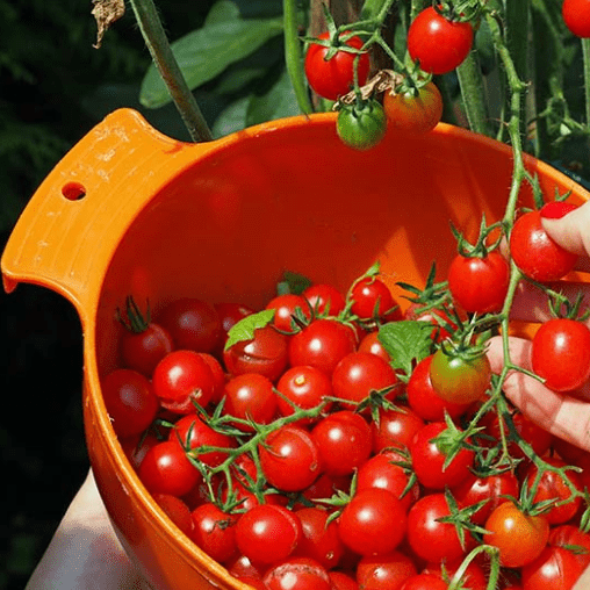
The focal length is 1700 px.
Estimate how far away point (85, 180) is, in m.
0.68
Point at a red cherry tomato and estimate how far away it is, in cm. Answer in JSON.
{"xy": [563, 353], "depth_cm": 64.8}
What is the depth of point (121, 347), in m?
0.71
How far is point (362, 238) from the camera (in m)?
0.77
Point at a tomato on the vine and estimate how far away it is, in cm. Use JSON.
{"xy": [539, 249], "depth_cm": 64.3}
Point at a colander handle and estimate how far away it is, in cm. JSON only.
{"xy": [92, 204], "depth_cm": 67.0}
